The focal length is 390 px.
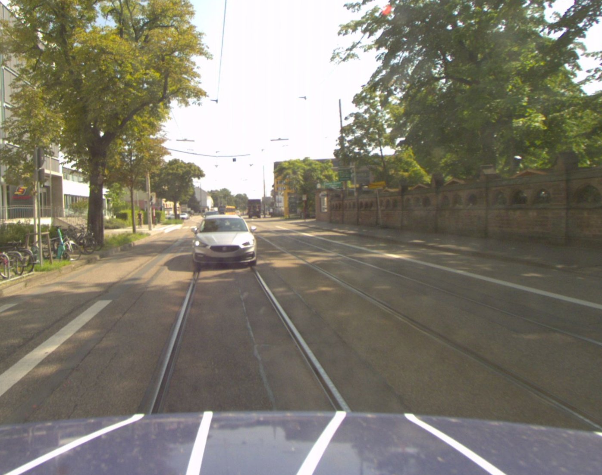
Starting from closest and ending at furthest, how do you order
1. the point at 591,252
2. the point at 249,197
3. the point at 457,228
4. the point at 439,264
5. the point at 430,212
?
the point at 439,264, the point at 591,252, the point at 457,228, the point at 430,212, the point at 249,197

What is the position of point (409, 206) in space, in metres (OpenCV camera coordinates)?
(5.62, -1.78, 23.93)

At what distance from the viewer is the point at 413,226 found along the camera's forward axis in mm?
23093

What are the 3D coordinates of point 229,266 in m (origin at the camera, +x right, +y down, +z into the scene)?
(-2.20, 0.86, 11.43)

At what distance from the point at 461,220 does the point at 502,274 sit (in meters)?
8.67

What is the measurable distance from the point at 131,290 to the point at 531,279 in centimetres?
876

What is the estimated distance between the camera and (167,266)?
11.6 meters

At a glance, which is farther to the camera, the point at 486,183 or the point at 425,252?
the point at 486,183

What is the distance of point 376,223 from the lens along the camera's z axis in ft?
90.4

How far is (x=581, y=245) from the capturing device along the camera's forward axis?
13577mm

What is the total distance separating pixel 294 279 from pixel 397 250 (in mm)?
7909

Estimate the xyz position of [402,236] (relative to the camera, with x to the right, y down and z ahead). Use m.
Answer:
(4.71, -0.11, 21.68)

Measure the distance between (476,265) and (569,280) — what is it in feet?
7.58

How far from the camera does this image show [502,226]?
16689mm

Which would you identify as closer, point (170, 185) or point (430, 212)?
point (430, 212)

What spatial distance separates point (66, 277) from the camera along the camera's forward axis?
387 inches

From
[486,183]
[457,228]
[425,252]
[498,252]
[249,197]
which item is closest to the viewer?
[498,252]

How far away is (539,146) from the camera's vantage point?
2420cm

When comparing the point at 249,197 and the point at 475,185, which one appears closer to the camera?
the point at 475,185

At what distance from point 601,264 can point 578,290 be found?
10.4 ft

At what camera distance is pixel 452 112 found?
2447 centimetres

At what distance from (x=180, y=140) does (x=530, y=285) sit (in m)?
29.4

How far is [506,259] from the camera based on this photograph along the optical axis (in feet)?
41.6
